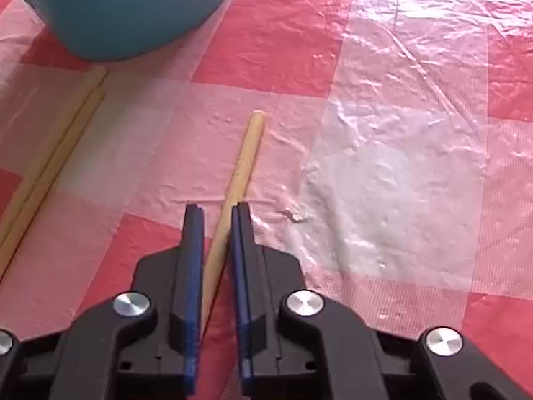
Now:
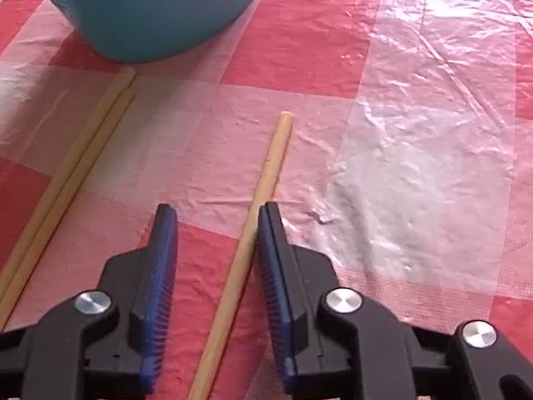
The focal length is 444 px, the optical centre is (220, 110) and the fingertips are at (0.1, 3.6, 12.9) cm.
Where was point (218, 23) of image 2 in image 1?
[190, 21]
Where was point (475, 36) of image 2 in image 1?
[448, 37]
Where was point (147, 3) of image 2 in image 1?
[119, 1]
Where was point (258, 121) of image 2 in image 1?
[231, 120]
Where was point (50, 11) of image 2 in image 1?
[21, 9]
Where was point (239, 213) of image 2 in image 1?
[212, 212]
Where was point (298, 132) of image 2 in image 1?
[271, 132]
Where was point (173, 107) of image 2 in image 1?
[144, 105]
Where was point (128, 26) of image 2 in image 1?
[99, 24]
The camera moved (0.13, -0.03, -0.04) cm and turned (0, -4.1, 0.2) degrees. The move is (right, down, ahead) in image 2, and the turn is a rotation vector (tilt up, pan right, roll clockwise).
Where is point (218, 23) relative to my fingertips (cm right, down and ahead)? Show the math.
In image 1: (190, 21)
Lens distortion: small
Corrected for the turn = (190, 21) rotated by (0, 4.1, -0.2) degrees = (222, 21)
Disparity in x = 222 - 218 = 4 px, too small to triangulate
Estimated depth ≈ 19.0 cm
Right of the camera = (x - centre x) · depth / focal length = (218 - 220) · 19.0 / 444 = -0.1 cm
Down from the camera = (y - centre y) · depth / focal length = (23 - 110) · 19.0 / 444 = -3.7 cm
Offset = (right, down, depth) - fingertips = (-0.1, -3.7, 19.0) - (0.1, 3.6, 12.9) = (-0.2, -7.3, 6.1) cm
Between the fingers? no
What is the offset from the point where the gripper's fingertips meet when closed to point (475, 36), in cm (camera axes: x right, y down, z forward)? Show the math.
In image 1: (448, 37)
Lens distortion: too large to triangulate
Estimated depth ≈ 14.0 cm
Right of the camera ≈ 9.3 cm
Down from the camera ≈ -2.7 cm
Offset = (right, down, depth) - fingertips = (9.3, -2.7, 14.0) - (0.1, 3.6, 12.9) = (9.2, -6.3, 1.1) cm
Between the fingers? no
